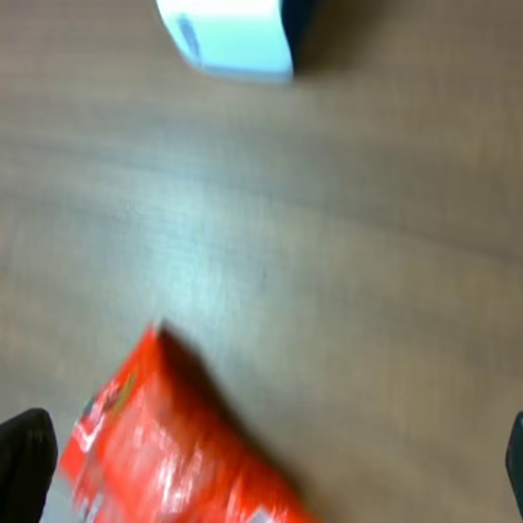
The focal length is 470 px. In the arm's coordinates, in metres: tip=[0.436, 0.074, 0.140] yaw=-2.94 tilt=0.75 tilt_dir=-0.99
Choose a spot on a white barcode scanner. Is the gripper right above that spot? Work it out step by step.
White barcode scanner: at (236, 35)
Where the gripper would land: (381, 404)
Error right in the picture ≈ -0.074 m
Error up in the picture ≈ 0.211 m
Picture right, in the arm's axes = (cos(yaw), sin(yaw)) = (cos(-2.94), sin(-2.94)) = (-0.980, -0.200)
Picture up, in the arm's axes = (-sin(yaw), cos(yaw)) = (0.200, -0.980)
Move = error right · picture right + error up · picture up = -0.074 · (-0.980, -0.200) + 0.211 · (0.200, -0.980) = (0.115, -0.192) m
Target = tip + move = (0.436, 0.074) + (0.115, -0.192) = (0.551, -0.118) m
Length of the move = √(0.115² + (-0.192)²) = 0.224 m
Lined up (within 0.02 m)? 0.224 ≥ 0.02, so no
